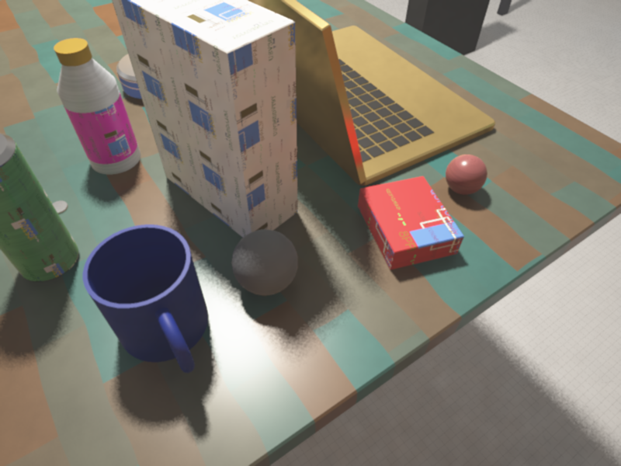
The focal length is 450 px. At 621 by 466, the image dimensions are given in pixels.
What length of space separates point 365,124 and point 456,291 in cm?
24.7

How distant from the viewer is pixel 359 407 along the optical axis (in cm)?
98.9

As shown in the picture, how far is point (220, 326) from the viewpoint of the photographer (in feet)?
1.273

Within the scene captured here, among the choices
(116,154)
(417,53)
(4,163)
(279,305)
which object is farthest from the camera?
(417,53)

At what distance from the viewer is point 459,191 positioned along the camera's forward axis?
0.482m

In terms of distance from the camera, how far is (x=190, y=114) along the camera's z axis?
382 millimetres

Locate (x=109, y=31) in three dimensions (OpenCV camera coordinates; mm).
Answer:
(-328, -330, 739)

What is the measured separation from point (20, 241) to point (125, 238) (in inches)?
3.75

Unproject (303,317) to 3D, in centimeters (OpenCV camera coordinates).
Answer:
(-0.6, 7.4, 39.5)

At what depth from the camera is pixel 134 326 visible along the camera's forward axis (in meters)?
0.322

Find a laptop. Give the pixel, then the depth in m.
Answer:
(379, 99), 0.596 m

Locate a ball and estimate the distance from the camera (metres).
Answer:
(265, 262), 0.369 metres

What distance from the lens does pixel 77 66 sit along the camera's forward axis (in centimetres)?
43.1

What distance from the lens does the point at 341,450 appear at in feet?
3.055

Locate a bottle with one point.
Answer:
(95, 109)

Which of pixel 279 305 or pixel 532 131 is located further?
pixel 532 131

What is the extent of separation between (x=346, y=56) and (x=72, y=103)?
1.280 ft

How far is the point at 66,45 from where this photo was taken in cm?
42.8

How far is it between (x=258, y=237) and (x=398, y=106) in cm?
30.8

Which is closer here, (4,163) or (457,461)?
(4,163)
